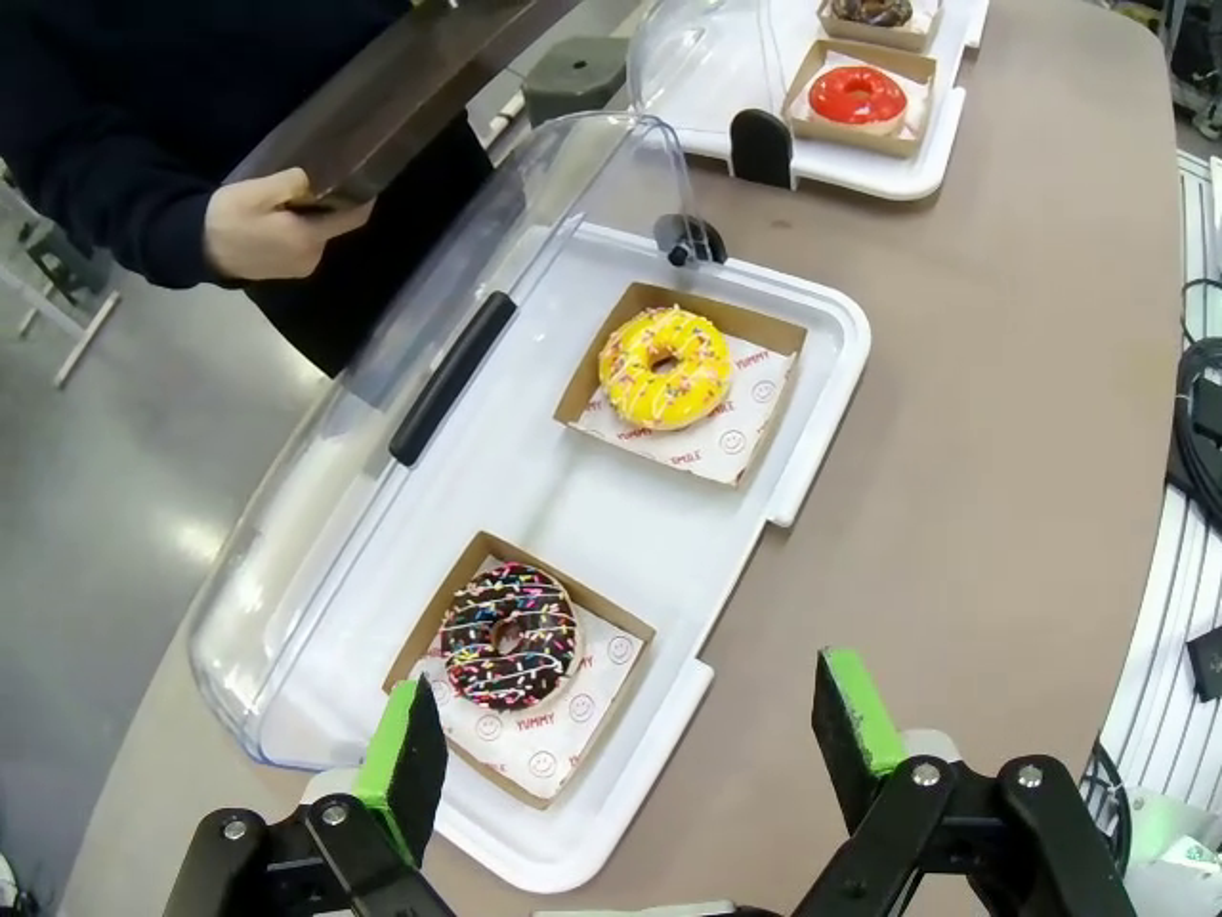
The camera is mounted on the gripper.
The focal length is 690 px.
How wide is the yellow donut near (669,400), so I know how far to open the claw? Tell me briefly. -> Looks like 3.6 inches.
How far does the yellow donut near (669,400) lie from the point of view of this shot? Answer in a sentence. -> The yellow donut near (669,400) sits about 18.2 inches away.
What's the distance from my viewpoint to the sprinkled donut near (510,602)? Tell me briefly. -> Close to 16.7 inches.
